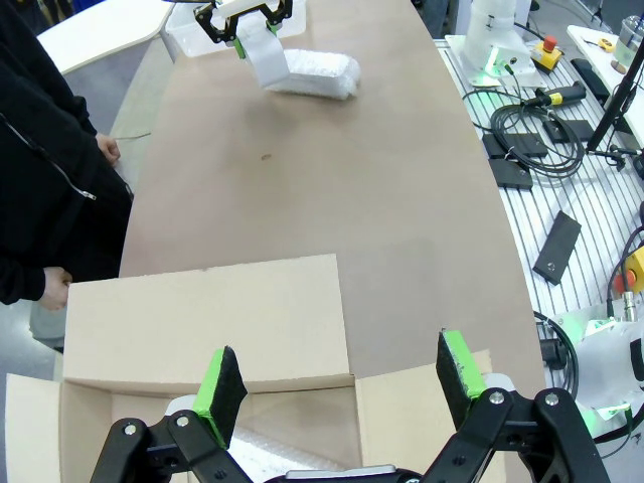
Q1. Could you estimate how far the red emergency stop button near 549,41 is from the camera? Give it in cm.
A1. ~74.7 centimetres.

